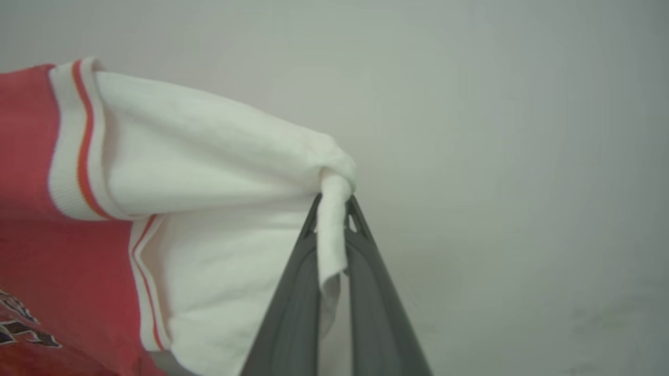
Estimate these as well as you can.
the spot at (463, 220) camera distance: 22.3 centimetres.
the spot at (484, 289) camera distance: 25.1 centimetres.
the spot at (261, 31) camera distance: 17.3 centimetres.
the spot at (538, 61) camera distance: 17.4 centimetres.
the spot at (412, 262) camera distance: 24.2 centimetres.
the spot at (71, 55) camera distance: 18.2 centimetres.
